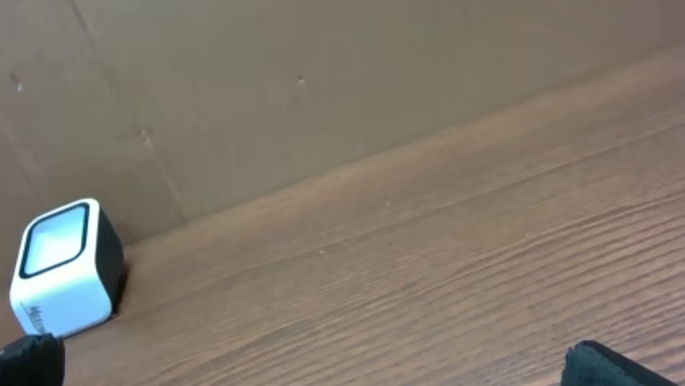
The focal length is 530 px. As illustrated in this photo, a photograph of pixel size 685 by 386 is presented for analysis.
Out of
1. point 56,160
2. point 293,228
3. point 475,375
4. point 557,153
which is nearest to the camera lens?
point 475,375

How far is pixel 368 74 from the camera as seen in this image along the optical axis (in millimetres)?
616

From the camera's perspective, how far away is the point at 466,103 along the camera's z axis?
648 mm

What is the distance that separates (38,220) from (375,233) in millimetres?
369

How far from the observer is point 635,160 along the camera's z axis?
465mm

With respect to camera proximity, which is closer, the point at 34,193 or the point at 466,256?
the point at 466,256

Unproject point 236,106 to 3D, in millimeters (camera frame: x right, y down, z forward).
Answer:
(-124, -101, 610)

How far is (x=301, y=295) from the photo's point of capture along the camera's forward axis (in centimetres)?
44.8

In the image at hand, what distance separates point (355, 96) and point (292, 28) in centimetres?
10.9

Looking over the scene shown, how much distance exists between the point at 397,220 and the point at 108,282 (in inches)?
11.60

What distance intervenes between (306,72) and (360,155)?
12.4 centimetres

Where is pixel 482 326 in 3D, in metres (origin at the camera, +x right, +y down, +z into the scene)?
(0.092, 0.088, 0.357)

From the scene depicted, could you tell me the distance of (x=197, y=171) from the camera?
0.636 metres

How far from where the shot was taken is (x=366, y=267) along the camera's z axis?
1.490ft

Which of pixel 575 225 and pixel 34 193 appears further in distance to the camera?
pixel 34 193

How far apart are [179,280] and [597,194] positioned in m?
0.398

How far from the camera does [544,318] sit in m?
0.346

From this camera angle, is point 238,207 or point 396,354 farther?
point 238,207

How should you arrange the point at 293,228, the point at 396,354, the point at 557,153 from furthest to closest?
the point at 293,228
the point at 557,153
the point at 396,354

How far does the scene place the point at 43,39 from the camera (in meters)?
0.548

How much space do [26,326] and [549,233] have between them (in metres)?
0.483

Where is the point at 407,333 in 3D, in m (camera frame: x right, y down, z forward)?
(0.044, 0.096, 0.372)

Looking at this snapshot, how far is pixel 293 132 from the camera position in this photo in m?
0.633
